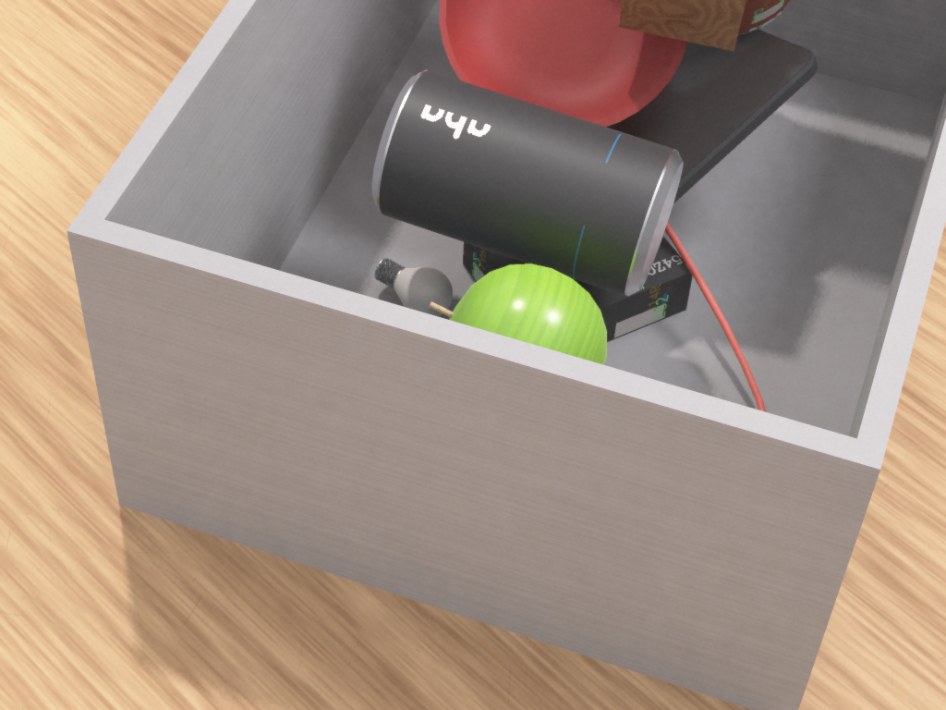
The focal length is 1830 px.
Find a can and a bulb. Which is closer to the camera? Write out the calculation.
Can: pixel (526, 181), depth ~ 76.0 cm
Bulb: pixel (416, 286), depth ~ 84.8 cm
Comparison: 76.0 < 84.8
Closer to the camera: can
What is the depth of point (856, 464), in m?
0.608
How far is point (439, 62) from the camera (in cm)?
98.4
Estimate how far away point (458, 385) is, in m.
0.651
